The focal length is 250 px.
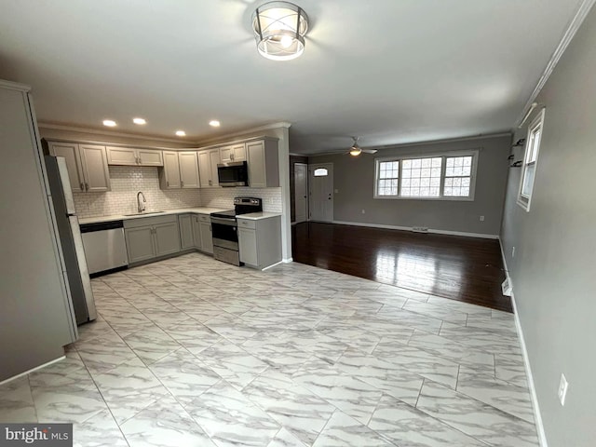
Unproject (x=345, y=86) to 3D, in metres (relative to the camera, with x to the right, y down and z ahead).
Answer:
(0.50, -1.45, 2.63)

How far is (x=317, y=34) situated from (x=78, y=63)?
75.8 inches

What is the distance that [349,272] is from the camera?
411 cm

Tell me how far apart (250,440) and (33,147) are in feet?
8.66

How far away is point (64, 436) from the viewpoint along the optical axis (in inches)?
57.9

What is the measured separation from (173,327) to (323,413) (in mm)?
1786

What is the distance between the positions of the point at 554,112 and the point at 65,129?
6135mm

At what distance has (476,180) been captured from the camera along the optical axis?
6152 mm

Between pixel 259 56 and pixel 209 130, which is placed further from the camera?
pixel 209 130

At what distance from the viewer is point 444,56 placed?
6.63ft

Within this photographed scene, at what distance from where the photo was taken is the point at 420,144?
22.1 feet

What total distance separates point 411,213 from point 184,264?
19.7 ft

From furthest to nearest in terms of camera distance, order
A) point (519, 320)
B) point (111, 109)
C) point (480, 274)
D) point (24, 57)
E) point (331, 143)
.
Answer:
1. point (331, 143)
2. point (480, 274)
3. point (111, 109)
4. point (519, 320)
5. point (24, 57)

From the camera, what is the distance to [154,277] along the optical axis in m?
3.99

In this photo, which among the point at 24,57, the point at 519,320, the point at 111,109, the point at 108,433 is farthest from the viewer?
the point at 111,109

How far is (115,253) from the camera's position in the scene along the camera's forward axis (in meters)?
4.17

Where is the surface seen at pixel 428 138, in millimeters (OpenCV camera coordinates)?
(3151, -2052, 6004)

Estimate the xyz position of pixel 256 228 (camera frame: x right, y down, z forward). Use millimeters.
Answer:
(-679, 84, 4086)

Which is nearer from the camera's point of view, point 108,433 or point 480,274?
point 108,433

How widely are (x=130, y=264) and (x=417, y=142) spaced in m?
7.17

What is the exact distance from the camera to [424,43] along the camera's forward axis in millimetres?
1818

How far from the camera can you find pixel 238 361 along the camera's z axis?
2096 millimetres

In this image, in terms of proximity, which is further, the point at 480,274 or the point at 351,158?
the point at 351,158
